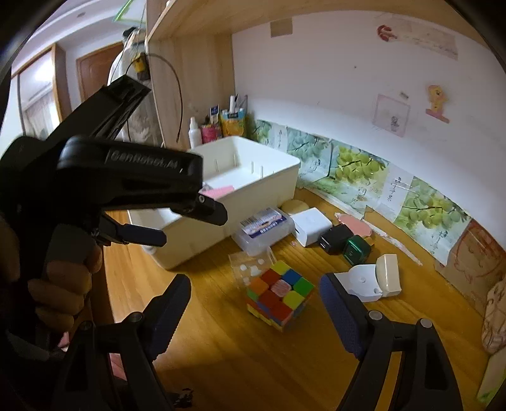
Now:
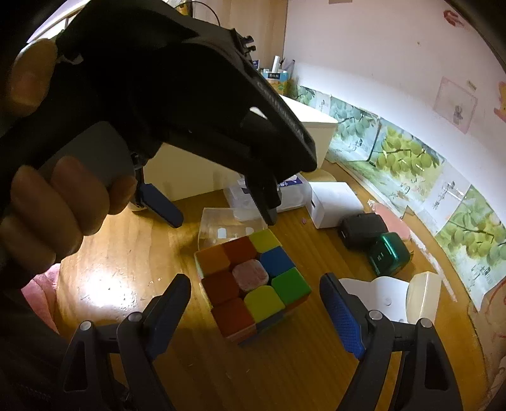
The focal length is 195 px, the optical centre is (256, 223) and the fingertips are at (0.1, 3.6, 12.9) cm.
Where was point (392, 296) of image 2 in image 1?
[365, 276]
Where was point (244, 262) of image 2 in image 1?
[275, 282]
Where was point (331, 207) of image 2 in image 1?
[310, 230]
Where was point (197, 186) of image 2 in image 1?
[213, 239]
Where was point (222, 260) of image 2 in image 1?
[264, 285]
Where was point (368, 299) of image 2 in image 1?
[349, 282]
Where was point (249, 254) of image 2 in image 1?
[276, 278]
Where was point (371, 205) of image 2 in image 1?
[338, 217]
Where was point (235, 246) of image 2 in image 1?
[267, 276]
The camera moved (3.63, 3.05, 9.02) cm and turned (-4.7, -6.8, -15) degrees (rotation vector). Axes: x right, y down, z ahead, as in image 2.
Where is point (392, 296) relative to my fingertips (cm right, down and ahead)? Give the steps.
In image 1: (365, 276)
Lens distortion: too large to triangulate
Depth by eye ≈ 13.4 cm
Right of the camera ≈ 12.2 cm
Down from the camera ≈ 6.5 cm
Offset = (right, down, depth) - fingertips = (12.2, 6.5, 13.4) - (0.1, 3.6, 12.9) = (12.1, 2.9, 0.5) cm
Between the fingers? no
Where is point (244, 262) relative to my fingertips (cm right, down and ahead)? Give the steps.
In image 1: (275, 282)
Lens distortion: small
Without the rotation = (275, 282) rotated by (4.7, 6.8, 15) degrees = (284, 272)
Parallax in x = 284 - 244 = 40 px
Pixels from centre = 284 - 256 = 28 px
Depth = (focal length · move right - pixels from centre · move ahead) / parallax = (195 · 3.63 - 28 · 9.02) / 40 = (707.85 - 252.56) / 40 = 455.29 / 40 = 11.4 cm
Right of the camera = (x - centre x) · depth / focal length = (244 - 256) · 11.4 / 195 = -0.7 cm
Down from the camera = (y - centre y) · depth / focal length = (262 - 223) · 11.4 / 195 = 2.3 cm
Offset = (right, down, depth) - fingertips = (-0.7, 2.3, 11.4) - (0.1, 3.6, 12.9) = (-0.8, -1.3, -1.5) cm
Between the fingers? maybe
